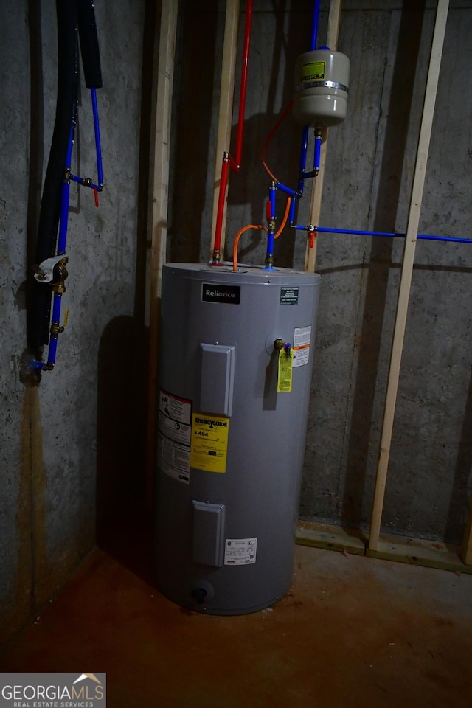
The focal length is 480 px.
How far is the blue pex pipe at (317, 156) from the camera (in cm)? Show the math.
Edges: (318, 130), (316, 175)
Physical size ≈ 17.8 cm
Size in the image = √((318 − 316)² + (175 − 130)²) = 45 px
Distance from the camera = focal length × physical size / size in the image = 480 × 17.8 / 45 = 189.9 cm
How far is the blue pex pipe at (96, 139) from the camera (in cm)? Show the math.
Edges: (93, 89), (101, 190)
Physical size ≈ 34.1 cm
Size in the image = √((101 − 93)² + (190 − 89)²) = 101 px
Distance from the camera = focal length × physical size / size in the image = 480 × 34.1 / 101 = 162.1 cm
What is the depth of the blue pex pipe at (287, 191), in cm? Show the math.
Edges: (276, 185), (300, 197)
Physical size ≈ 10.6 cm
Size in the image = √((300 − 276)² + (197 − 185)²) = 27 px
Distance from the camera = focal length × physical size / size in the image = 480 × 10.6 / 27 = 188.4 cm
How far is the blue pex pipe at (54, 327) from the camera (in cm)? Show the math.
Edges: (58, 294), (52, 369)
Physical size ≈ 23.0 cm
Size in the image = √((58 − 52)² + (369 − 294)²) = 75 px
Distance from the camera = focal length × physical size / size in the image = 480 × 23.0 / 75 = 147.2 cm
